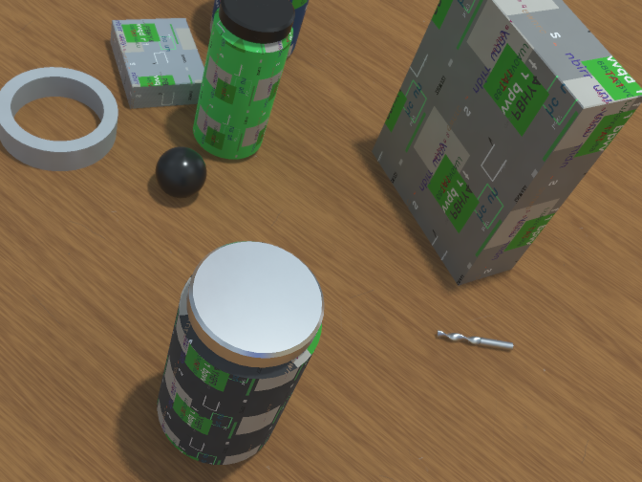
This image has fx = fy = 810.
Relative to the camera, is the box at (157, 61) nearer than the point at (310, 378)? Write 1 for yes and 0 for no.
=> 0
So is the ball at (181, 172) further from the camera than 100cm, would you say? Write 1 for yes and 0 for no.
=> 0
Quick sanity check: the jar at (242, 75) more than 200cm out from the camera? Write 1 for yes and 0 for no.
=> 0
I want to know how far the point at (509, 345) is from the camera. (Unit: centimeters) Use a full sentence.
=> Seen from the camera, the point at (509, 345) lies at a depth of 67.3cm.
